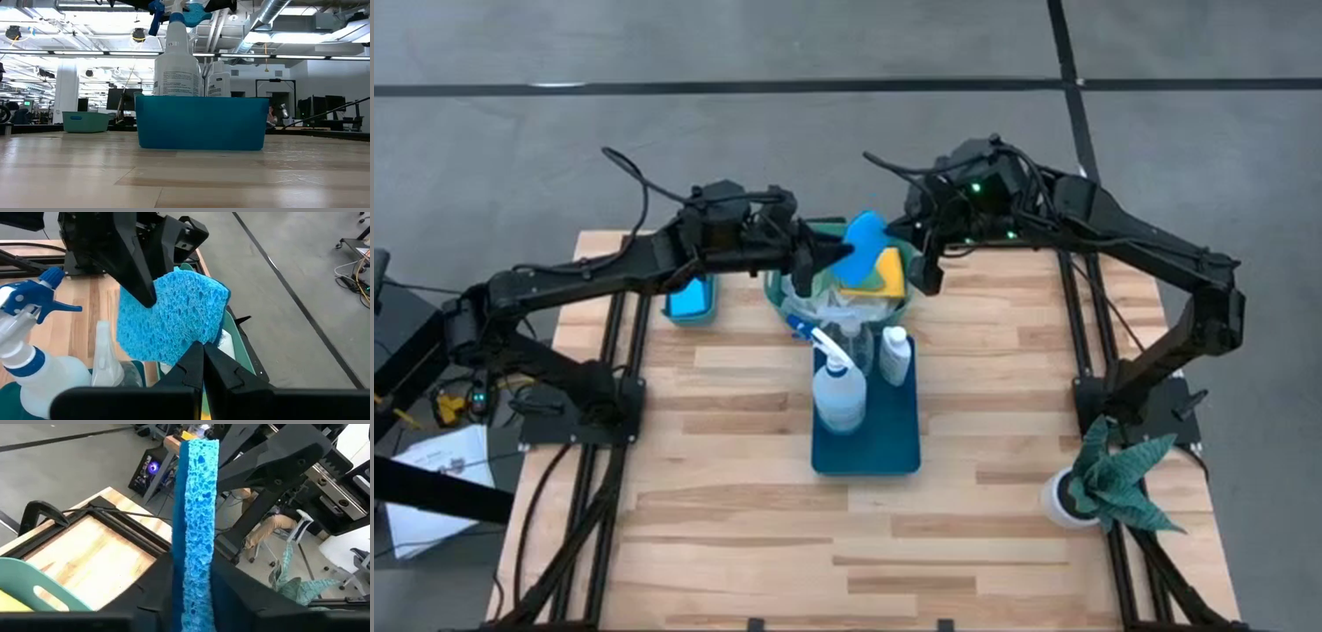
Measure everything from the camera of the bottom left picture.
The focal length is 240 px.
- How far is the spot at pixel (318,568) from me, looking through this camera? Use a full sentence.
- In camera coordinates, the spot at pixel (318,568) has a depth of 3556 millimetres.
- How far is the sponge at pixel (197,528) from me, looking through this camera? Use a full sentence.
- In camera coordinates, the sponge at pixel (197,528) has a depth of 94 millimetres.
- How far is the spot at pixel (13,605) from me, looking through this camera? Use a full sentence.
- In camera coordinates, the spot at pixel (13,605) has a depth of 299 millimetres.
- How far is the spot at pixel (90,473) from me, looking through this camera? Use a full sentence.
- In camera coordinates, the spot at pixel (90,473) has a depth of 2568 millimetres.
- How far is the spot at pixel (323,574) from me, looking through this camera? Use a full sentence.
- In camera coordinates, the spot at pixel (323,574) has a depth of 3470 millimetres.
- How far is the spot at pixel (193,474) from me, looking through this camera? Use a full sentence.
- In camera coordinates, the spot at pixel (193,474) has a depth of 98 millimetres.
